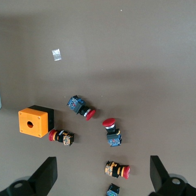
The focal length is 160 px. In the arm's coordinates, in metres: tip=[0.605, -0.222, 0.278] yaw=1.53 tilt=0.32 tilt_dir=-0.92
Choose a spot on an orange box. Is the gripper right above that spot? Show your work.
Orange box: pixel (36, 121)
Spot straight below the gripper: (136, 92)
Error right in the picture ≈ -0.284 m
Error up in the picture ≈ -0.082 m
Picture right, in the arm's axes = (cos(yaw), sin(yaw)) = (cos(1.53), sin(1.53)) = (0.041, 0.999)
Picture up, in the arm's axes = (-sin(yaw), cos(yaw)) = (-0.999, 0.041)
Move = error right · picture right + error up · picture up = -0.284 · (0.041, 0.999) + (-0.082) · (-0.999, 0.041) = (0.070, -0.287) m
New position = tip + move = (0.605, -0.222) + (0.070, -0.287) = (0.675, -0.509) m
Distance to move = √(0.070² + (-0.287)²) = 0.295 m
Lined up (within 0.02 m)? 0.295 ≥ 0.02, so no
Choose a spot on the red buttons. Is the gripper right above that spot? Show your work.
Red buttons: pixel (88, 113)
Spot straight below the gripper: (136, 92)
Error right in the picture ≈ -0.133 m
Error up in the picture ≈ -0.059 m
Picture right, in the arm's axes = (cos(yaw), sin(yaw)) = (cos(1.53), sin(1.53)) = (0.041, 0.999)
Picture up, in the arm's axes = (-sin(yaw), cos(yaw)) = (-0.999, 0.041)
Move = error right · picture right + error up · picture up = -0.133 · (0.041, 0.999) + (-0.059) · (-0.999, 0.041) = (0.053, -0.135) m
New position = tip + move = (0.605, -0.222) + (0.053, -0.135) = (0.658, -0.357) m
Distance to move = √(0.053² + (-0.135)²) = 0.145 m
Lined up (within 0.02 m)? 0.145 ≥ 0.02, so no
